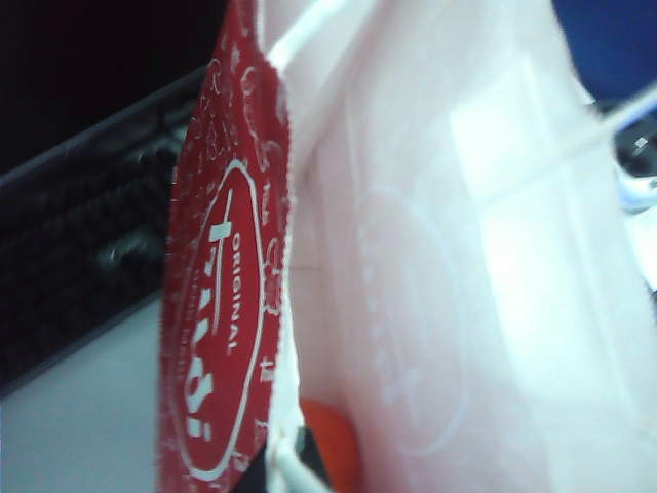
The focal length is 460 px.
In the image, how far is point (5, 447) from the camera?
36.7 centimetres

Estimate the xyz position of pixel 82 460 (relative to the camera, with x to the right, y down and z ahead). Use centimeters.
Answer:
(-20.5, 17.2, 37.7)

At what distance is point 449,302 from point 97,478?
0.311 metres

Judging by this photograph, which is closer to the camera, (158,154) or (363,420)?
(363,420)

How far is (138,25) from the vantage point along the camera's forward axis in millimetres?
351

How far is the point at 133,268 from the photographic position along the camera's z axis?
1.457 feet

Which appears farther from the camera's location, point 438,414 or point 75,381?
point 75,381

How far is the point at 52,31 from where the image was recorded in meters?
0.294

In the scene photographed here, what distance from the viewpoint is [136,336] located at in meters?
0.441

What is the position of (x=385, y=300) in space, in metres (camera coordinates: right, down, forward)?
(0.031, 0.034, 0.302)

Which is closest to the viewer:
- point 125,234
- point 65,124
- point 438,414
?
point 438,414

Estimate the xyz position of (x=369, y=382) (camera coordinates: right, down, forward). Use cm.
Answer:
(2.0, 8.5, 29.5)

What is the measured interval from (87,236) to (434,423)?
1.157 feet

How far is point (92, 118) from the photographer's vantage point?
370 millimetres

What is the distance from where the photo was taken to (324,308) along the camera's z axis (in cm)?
30.9

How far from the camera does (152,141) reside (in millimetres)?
518

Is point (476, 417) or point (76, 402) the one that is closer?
point (476, 417)

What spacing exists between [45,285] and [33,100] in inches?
6.72

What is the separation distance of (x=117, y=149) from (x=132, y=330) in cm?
18.9

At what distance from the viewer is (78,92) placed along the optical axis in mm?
343

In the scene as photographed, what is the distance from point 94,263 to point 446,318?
1.056ft

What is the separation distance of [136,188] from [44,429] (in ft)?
0.762

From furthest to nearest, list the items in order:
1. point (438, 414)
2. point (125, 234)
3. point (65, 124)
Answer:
1. point (125, 234)
2. point (65, 124)
3. point (438, 414)
